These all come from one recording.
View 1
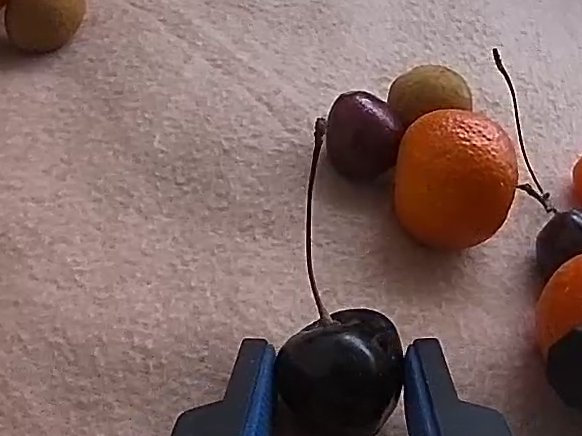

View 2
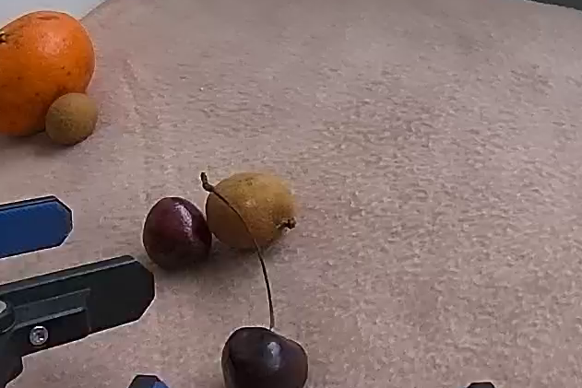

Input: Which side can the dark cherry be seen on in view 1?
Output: Right.
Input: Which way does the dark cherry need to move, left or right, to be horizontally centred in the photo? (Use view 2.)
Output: Right.
